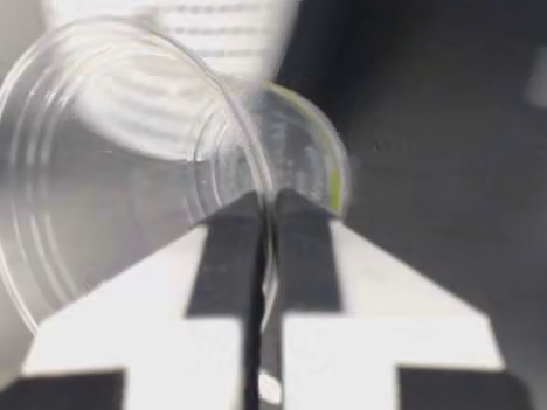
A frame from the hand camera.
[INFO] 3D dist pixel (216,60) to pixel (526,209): 5.1 inches
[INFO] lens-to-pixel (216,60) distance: 11.6 inches
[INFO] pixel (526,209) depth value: 9.6 inches
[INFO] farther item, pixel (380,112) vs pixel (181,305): Pixel (380,112)
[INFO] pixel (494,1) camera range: 9.7 inches
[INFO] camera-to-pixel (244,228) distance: 3.8 inches
